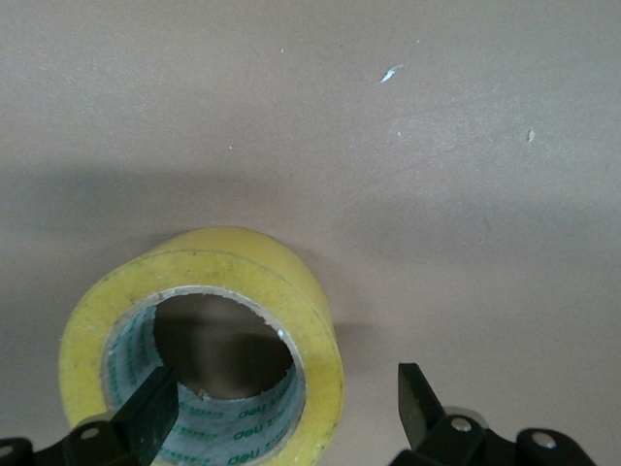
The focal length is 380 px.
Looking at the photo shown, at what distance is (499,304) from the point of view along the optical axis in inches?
7.26

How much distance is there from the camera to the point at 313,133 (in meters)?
0.17

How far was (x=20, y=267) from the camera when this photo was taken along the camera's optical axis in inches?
6.73

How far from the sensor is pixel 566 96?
0.17 meters

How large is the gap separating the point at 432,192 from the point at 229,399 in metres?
0.14

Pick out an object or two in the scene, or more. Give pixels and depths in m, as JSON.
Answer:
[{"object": "tape", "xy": [291, 282], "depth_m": 0.133}]

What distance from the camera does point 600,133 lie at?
0.563 feet

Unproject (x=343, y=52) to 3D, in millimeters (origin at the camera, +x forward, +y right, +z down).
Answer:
(161, 13, -78)

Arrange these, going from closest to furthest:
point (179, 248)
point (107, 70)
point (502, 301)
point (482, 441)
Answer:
1. point (482, 441)
2. point (179, 248)
3. point (107, 70)
4. point (502, 301)

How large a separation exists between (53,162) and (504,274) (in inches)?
8.42

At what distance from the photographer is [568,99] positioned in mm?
168

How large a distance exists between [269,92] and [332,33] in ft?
0.12

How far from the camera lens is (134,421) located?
11.4cm

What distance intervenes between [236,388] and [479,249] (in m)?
0.14

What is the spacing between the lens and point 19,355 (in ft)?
0.58

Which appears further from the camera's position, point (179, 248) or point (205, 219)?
point (205, 219)

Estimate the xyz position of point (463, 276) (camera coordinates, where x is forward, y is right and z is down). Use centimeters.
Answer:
(18.1, 7.3, 2.0)

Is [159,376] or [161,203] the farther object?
[161,203]
